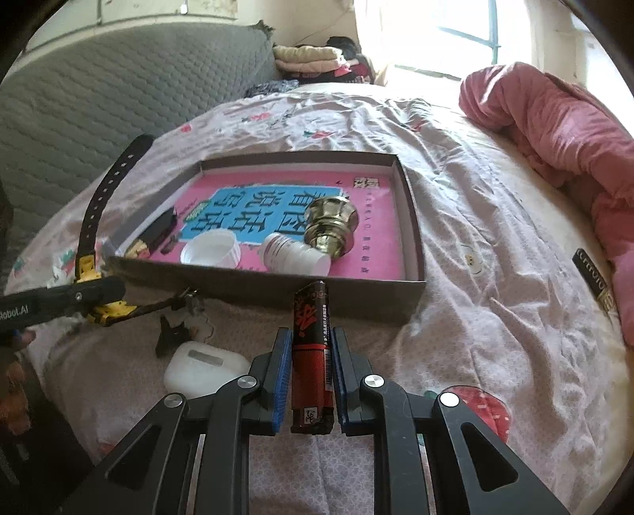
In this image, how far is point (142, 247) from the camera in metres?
0.201

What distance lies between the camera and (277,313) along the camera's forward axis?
16.7 cm

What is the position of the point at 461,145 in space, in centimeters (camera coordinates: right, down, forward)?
(26.9, -22.8, 33.8)

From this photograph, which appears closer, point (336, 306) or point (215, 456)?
point (215, 456)

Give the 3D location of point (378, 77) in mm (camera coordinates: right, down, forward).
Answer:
(643, -1899, 1766)

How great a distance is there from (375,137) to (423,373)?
44.7 cm

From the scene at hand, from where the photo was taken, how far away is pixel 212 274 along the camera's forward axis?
154 mm

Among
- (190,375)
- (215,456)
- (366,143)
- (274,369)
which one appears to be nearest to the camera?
(215,456)

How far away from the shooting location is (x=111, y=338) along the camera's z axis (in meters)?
0.156

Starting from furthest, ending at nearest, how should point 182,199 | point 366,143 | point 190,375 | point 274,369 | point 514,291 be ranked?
1. point 366,143
2. point 182,199
3. point 514,291
4. point 190,375
5. point 274,369

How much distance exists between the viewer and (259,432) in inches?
2.58

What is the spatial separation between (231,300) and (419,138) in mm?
487

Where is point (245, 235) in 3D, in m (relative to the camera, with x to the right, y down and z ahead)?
(-0.063, -0.034, 0.222)

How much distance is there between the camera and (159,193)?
0.270 metres

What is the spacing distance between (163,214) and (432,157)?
0.417m

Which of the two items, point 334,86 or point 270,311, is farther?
point 334,86

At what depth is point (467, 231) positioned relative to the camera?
0.677 ft

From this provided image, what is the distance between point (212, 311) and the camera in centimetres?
17.4

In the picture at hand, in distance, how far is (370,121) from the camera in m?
0.490

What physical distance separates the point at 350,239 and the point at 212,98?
1186 mm

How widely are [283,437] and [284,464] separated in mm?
16

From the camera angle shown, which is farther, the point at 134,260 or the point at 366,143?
the point at 366,143

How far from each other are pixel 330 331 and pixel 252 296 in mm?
69
